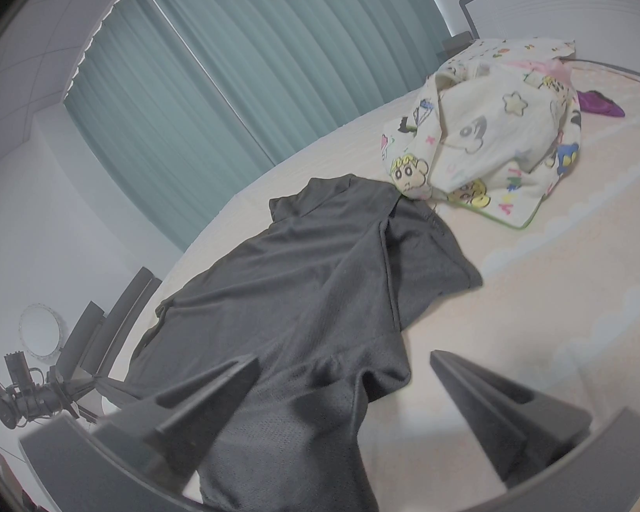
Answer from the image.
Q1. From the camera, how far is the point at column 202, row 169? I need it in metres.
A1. 1.655

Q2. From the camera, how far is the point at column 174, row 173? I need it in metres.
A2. 1.673

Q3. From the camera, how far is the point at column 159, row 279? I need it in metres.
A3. 1.937

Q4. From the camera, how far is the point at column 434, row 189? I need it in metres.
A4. 0.161

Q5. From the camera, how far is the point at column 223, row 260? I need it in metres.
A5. 0.387

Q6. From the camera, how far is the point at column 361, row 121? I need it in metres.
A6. 0.844

